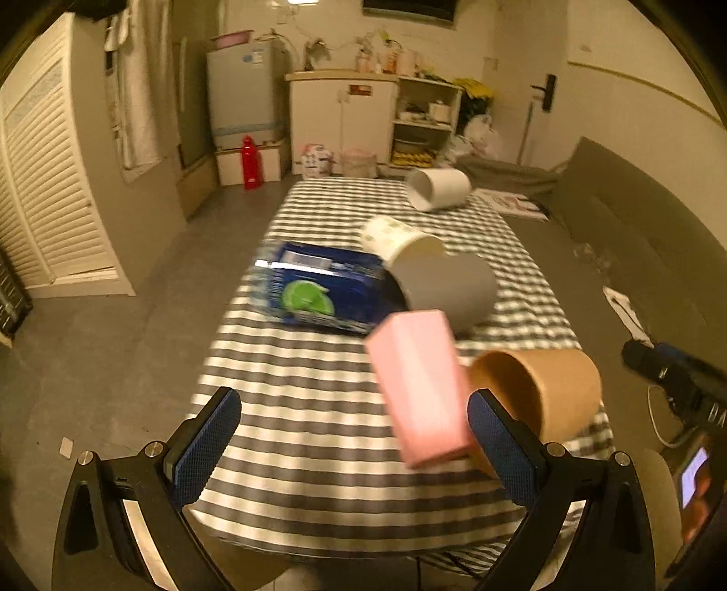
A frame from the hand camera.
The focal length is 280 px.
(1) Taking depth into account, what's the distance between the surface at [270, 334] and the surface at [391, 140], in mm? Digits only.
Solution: 1994
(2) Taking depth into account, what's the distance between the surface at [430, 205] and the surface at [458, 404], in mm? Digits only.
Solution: 353
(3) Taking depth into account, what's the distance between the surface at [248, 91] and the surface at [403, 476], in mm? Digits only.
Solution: 2031
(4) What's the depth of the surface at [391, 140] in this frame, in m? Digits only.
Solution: 1.747
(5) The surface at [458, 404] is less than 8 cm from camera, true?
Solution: no
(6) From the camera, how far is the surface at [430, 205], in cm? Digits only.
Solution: 41.5
